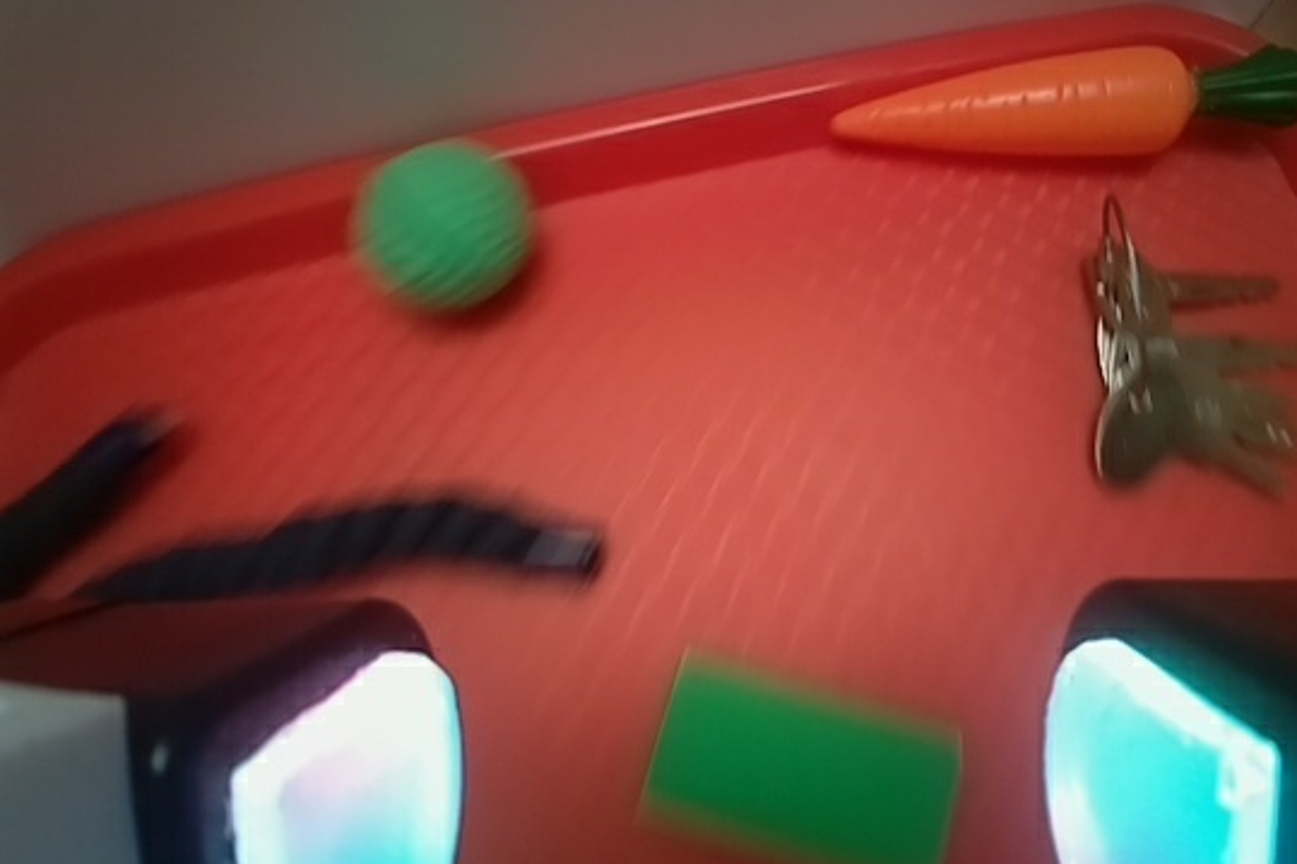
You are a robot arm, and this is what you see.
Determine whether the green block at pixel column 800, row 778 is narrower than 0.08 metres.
yes
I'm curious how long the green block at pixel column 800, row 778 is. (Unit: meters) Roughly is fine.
0.07 metres
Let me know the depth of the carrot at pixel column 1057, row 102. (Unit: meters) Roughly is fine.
0.20 metres
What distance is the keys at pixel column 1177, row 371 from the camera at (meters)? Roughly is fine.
0.19 metres
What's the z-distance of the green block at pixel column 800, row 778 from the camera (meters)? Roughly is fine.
0.16 metres
